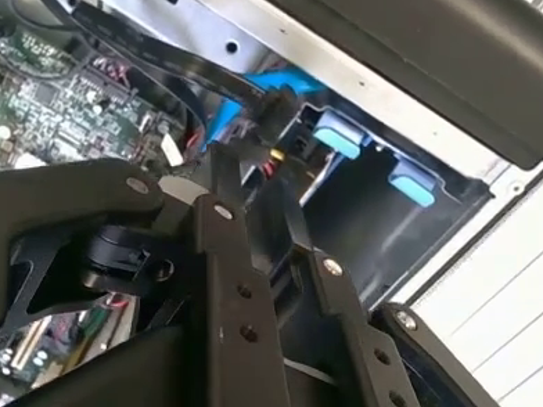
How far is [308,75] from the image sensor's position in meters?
0.174

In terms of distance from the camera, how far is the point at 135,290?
10.8cm

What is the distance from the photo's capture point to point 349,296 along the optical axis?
0.119 meters

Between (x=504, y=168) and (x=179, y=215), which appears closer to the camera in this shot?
(x=179, y=215)

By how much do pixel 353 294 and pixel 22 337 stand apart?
0.361 metres

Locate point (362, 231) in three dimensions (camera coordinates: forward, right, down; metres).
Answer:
(0.263, 0.042, 0.013)

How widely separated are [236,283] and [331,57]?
0.298 ft

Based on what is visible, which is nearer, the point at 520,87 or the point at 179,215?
the point at 179,215

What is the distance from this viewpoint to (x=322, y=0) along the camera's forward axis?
153 millimetres

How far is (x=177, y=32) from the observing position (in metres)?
0.227

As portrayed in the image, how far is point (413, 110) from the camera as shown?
168 mm

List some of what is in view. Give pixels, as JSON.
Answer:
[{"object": "connector", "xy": [272, 140]}]

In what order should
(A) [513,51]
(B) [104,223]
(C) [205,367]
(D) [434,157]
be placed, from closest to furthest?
(C) [205,367], (B) [104,223], (A) [513,51], (D) [434,157]

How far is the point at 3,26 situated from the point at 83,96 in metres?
0.058

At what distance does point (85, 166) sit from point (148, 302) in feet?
0.100

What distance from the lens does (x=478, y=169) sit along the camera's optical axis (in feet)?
0.581

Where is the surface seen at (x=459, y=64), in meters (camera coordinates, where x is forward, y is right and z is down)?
(0.161, 0.053, -0.040)

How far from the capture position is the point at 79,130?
0.332 metres
